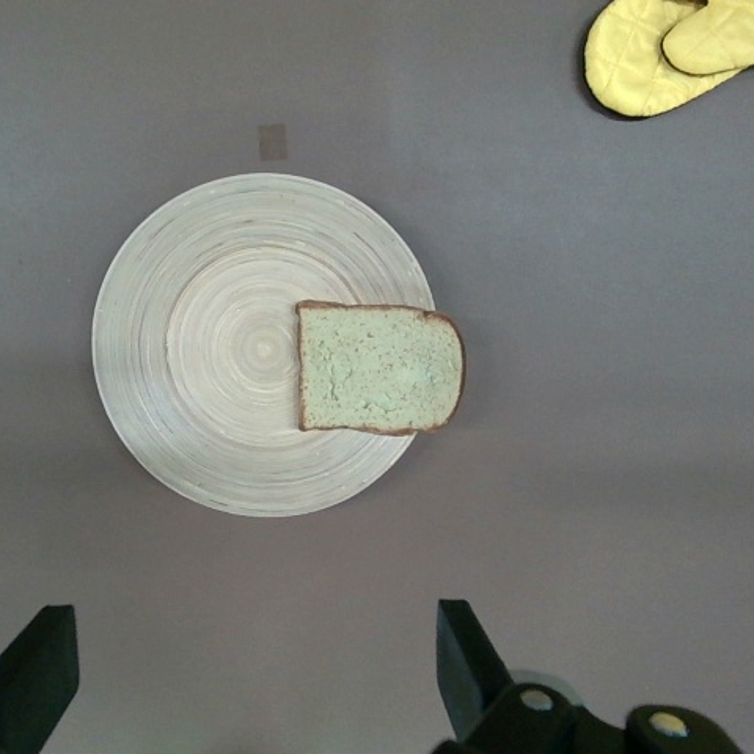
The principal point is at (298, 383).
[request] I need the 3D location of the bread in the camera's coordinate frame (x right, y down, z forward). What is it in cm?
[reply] (7.1, -1.6, 51.5)
